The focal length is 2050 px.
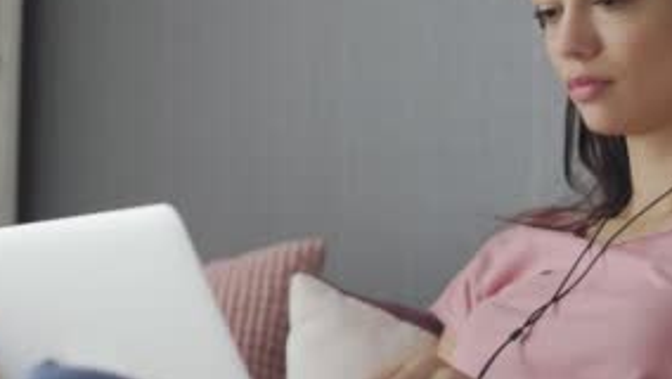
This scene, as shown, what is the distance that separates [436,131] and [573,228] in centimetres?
51

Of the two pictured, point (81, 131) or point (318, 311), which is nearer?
point (318, 311)

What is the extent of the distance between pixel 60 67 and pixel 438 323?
1.21 m

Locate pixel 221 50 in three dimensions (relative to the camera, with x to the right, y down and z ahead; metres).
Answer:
(-0.15, -0.18, 2.67)

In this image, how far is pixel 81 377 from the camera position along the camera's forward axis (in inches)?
39.4

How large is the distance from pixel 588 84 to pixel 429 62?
2.09 ft

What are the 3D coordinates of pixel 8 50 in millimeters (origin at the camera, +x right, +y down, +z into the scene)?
(-473, -200, 2990)

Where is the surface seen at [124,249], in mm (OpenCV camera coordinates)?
(-140, 40, 1366)

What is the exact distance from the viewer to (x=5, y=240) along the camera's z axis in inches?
58.3

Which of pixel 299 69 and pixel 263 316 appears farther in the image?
pixel 299 69

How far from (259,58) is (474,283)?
0.81 metres

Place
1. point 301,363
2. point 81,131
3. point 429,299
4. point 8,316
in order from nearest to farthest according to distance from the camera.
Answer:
point 8,316 → point 301,363 → point 429,299 → point 81,131

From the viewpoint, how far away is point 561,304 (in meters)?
1.67

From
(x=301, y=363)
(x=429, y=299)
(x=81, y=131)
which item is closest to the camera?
(x=301, y=363)

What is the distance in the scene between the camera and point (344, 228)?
2446 millimetres

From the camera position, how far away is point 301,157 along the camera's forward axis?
252 cm

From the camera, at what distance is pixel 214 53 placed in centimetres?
269

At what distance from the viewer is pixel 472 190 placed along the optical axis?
2.25 m

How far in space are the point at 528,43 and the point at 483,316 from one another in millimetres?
532

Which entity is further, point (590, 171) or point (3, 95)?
point (3, 95)

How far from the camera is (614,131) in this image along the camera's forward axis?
1.72 m

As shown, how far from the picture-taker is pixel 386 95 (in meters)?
2.39

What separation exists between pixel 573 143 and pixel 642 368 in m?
0.59
